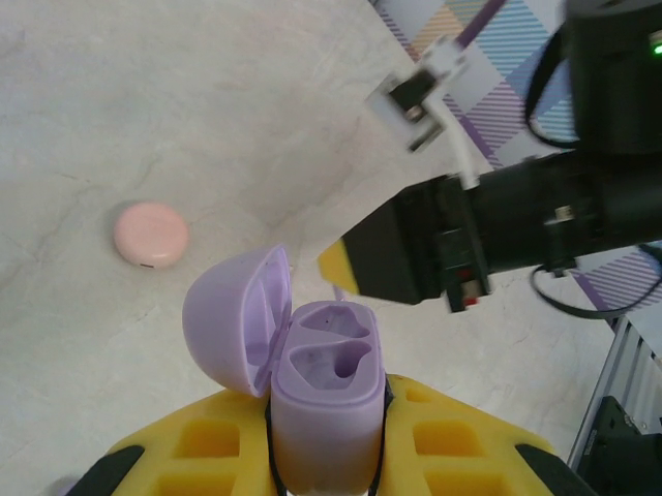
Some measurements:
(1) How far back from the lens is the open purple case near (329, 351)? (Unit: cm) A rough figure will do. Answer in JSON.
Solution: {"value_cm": 8}
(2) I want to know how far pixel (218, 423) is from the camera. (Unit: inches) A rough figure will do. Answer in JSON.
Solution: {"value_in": 3}
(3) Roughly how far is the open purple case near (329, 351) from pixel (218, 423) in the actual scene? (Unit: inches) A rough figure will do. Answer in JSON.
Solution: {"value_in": 1}
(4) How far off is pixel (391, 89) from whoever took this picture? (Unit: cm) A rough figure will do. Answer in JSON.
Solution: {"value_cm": 21}
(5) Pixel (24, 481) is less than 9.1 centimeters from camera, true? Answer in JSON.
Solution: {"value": false}
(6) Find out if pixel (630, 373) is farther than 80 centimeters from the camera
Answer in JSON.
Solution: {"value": false}
